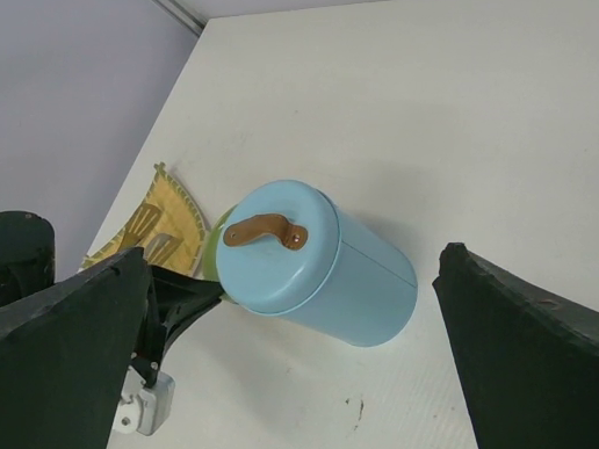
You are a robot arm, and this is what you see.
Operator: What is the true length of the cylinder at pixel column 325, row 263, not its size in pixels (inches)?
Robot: 7.4 in
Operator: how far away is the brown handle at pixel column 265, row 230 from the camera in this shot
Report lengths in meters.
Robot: 0.368 m
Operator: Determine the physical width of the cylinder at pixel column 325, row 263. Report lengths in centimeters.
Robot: 9.4 cm
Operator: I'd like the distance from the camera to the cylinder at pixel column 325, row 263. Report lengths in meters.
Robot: 0.360 m
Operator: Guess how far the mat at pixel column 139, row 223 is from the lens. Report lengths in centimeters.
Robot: 78.1 cm
